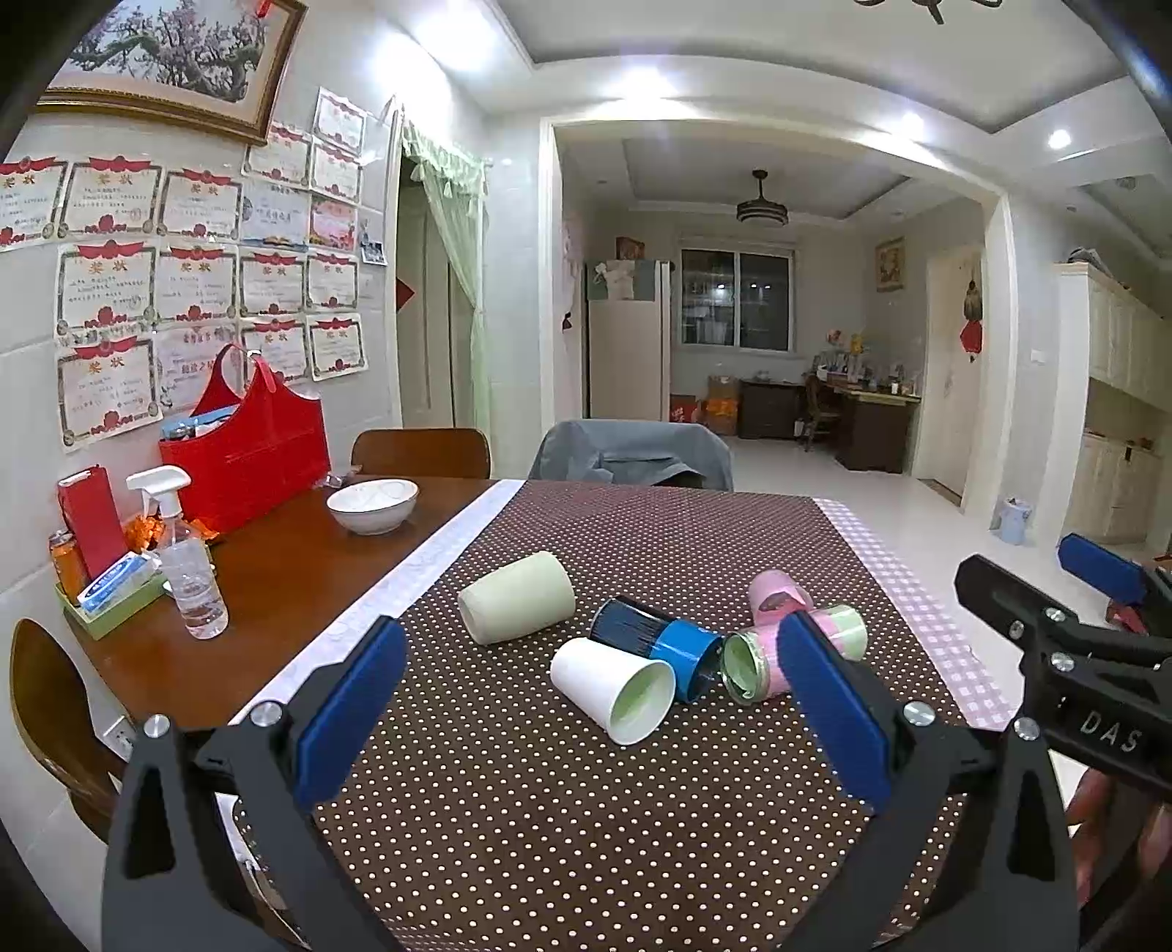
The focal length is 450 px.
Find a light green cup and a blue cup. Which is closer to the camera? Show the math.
Light green cup: pixel (516, 597), depth ≈ 42.5 cm
Blue cup: pixel (655, 644), depth ≈ 35.5 cm
Depths: 35.5 < 42.5
Closer to the camera: blue cup
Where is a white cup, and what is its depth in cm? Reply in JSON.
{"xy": [612, 689], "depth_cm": 29.8}
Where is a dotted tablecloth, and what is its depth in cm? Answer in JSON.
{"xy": [513, 805], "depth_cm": 25.4}
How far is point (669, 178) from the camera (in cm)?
339.9
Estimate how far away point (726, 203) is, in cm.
399.0
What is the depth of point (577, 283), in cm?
330.5
